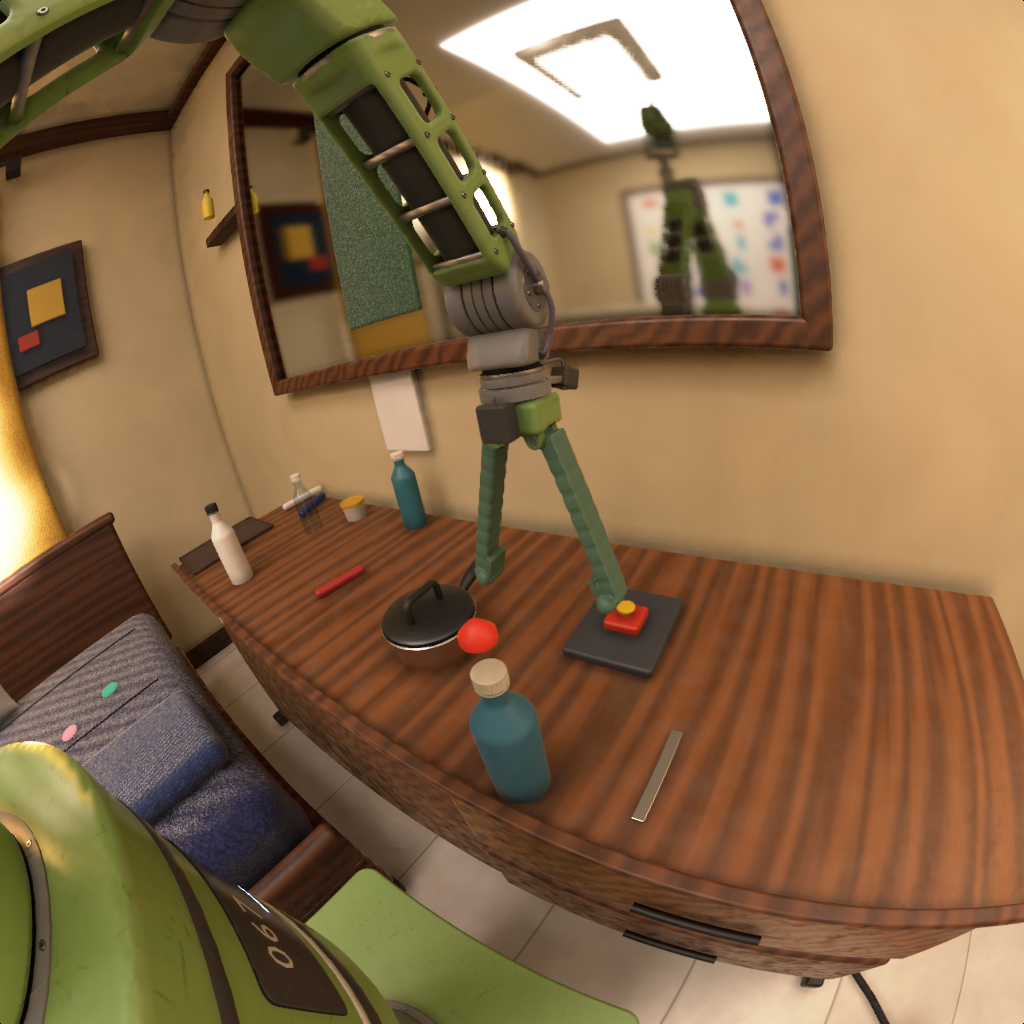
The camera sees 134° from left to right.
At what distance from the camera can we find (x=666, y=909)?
1.219 feet

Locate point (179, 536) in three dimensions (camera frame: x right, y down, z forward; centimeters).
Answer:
(-168.9, 12.4, 176.7)

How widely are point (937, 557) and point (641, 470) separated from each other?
622 mm

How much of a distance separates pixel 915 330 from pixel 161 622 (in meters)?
2.570

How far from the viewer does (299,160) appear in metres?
0.829

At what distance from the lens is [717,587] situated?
686mm

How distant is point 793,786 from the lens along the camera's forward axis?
13.53 inches

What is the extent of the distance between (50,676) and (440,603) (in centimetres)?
174.4

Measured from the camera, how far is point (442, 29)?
486 mm

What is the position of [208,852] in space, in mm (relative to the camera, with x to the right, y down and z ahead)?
(-562, 631, 490)

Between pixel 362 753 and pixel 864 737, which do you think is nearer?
pixel 864 737

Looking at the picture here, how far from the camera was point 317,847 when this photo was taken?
60.8 centimetres

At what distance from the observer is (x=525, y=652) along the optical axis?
0.640 meters

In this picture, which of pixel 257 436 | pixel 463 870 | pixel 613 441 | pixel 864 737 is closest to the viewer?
pixel 864 737

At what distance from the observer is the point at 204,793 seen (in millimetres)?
587

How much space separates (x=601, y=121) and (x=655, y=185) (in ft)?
0.492

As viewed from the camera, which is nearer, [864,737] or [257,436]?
[864,737]

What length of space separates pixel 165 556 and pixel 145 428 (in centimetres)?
64.4

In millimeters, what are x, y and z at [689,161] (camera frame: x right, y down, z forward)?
(267, -526, 468)

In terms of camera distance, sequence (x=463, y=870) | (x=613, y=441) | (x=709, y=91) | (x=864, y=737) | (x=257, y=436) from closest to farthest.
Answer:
(x=864, y=737) → (x=709, y=91) → (x=613, y=441) → (x=463, y=870) → (x=257, y=436)

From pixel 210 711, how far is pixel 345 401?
3.146ft

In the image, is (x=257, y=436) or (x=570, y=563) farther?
(x=257, y=436)

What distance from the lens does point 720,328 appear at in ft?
1.829
